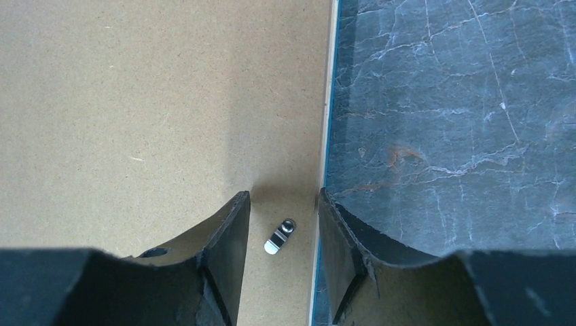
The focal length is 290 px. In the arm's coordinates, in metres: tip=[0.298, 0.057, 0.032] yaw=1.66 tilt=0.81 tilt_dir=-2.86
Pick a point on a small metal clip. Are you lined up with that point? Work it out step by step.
Small metal clip: at (284, 230)
Where the gripper would land if lowered straight down: (289, 190)
Offset right in the picture ~ -0.003 m
Offset up in the picture ~ -0.023 m
Picture right, in the arm's axes = (cos(yaw), sin(yaw)) = (cos(1.66), sin(1.66)) = (-0.089, 0.996)
Picture up, in the arm's axes = (-sin(yaw), cos(yaw)) = (-0.996, -0.089)
Move = offset right * picture right + offset up * picture up = -0.003 * (-0.089, 0.996) + (-0.023) * (-0.996, -0.089) = (0.023, -0.001) m
New position = tip + move = (0.298, 0.057) + (0.023, -0.001) = (0.321, 0.056) m
Distance to move = sqrt(0.023**2 + (-0.001)**2) = 0.023 m
Lined up (within 0.02 m)? 0.023 >= 0.02, so no
